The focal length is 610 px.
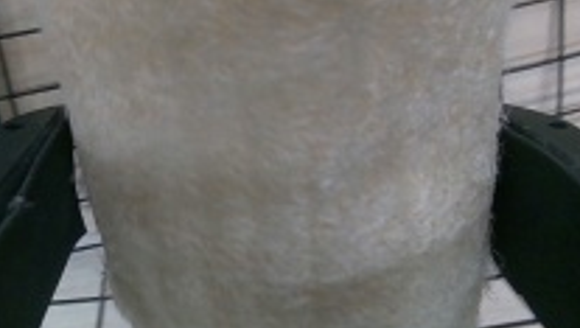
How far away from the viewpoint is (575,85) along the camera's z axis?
14.3 centimetres

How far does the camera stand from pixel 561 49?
0.453 ft

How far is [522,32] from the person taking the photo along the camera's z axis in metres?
0.14

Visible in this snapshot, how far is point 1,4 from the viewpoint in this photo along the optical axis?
113 millimetres

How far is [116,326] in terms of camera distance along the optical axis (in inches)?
6.09

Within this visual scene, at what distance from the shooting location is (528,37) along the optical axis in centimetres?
13.6

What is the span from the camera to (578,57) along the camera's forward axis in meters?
0.14
